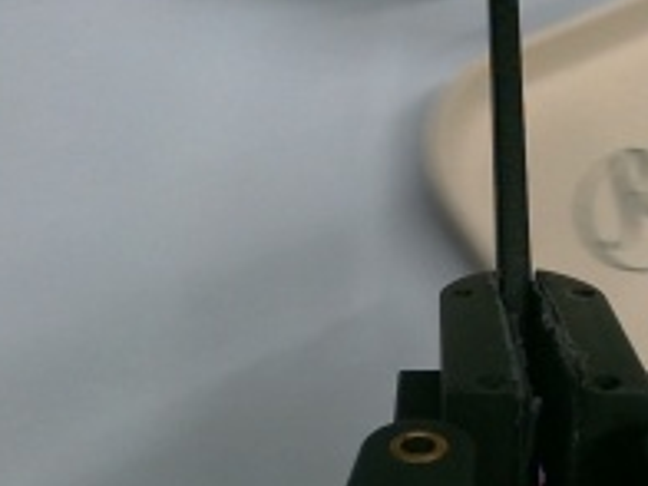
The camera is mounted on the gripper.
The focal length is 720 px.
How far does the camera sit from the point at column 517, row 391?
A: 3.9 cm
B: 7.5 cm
B: 7.5 cm

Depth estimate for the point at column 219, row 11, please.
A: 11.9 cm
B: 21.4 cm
B: 21.4 cm

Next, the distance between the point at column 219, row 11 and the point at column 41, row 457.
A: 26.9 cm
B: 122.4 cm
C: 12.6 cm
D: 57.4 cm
C: 12.6 cm

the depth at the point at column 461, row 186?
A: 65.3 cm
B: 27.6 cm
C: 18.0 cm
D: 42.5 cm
C: 18.0 cm

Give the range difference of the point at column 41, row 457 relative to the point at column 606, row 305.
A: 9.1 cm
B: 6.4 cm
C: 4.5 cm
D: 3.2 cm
B: 6.4 cm

